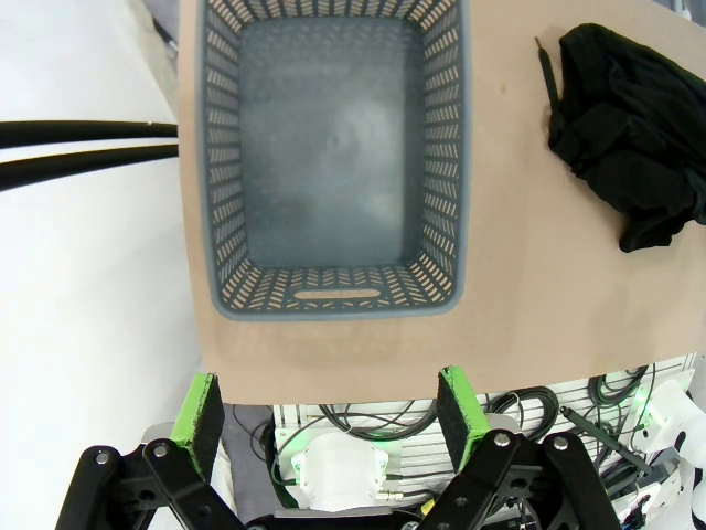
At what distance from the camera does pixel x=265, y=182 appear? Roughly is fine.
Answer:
0.43 m.
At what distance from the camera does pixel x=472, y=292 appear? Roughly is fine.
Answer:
0.49 m.
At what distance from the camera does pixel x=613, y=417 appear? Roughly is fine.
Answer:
0.78 m.
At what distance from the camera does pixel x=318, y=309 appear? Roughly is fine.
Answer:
0.35 m.
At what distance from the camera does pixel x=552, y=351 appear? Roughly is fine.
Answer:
0.53 m.
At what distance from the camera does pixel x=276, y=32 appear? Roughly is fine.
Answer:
0.38 m.
